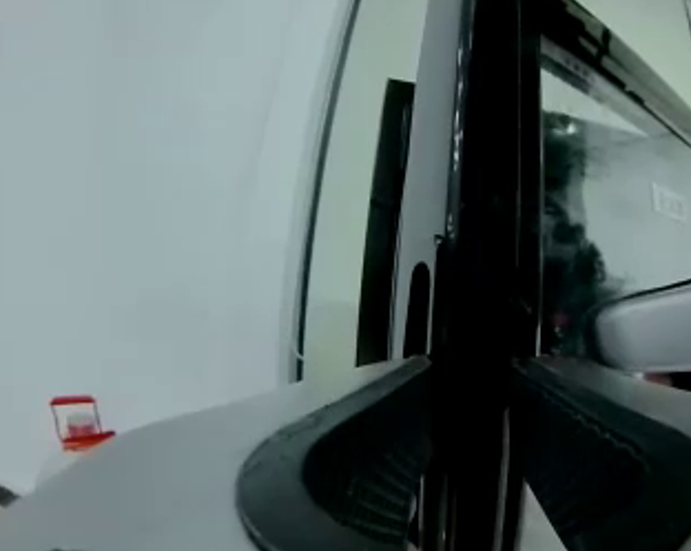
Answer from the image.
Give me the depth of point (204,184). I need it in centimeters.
75.0cm
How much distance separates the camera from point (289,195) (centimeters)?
76.1cm
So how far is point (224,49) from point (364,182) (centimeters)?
49.4cm
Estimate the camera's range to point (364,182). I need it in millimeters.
885mm
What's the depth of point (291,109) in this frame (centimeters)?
73.9cm
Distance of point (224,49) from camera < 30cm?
No
